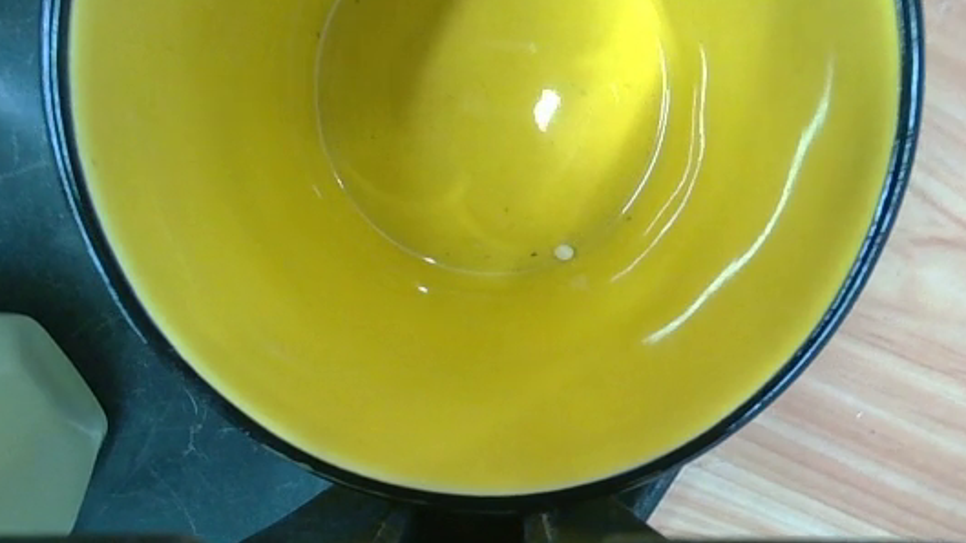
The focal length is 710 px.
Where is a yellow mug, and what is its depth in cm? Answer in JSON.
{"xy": [499, 189], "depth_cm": 14.3}
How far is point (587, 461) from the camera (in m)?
0.088
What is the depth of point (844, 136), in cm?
8.4
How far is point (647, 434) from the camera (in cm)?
8.7
